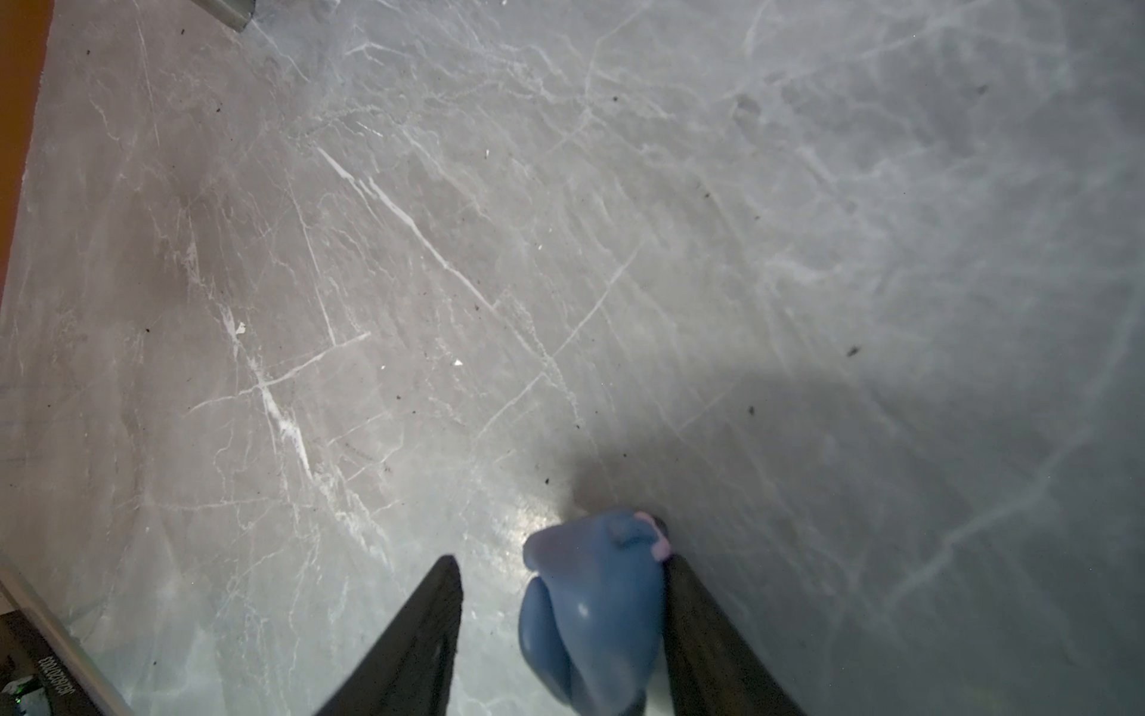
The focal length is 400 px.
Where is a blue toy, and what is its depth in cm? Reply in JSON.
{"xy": [590, 627], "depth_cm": 8.1}
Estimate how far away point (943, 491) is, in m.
0.084
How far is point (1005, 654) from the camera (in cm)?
7.8
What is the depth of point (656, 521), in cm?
10.6
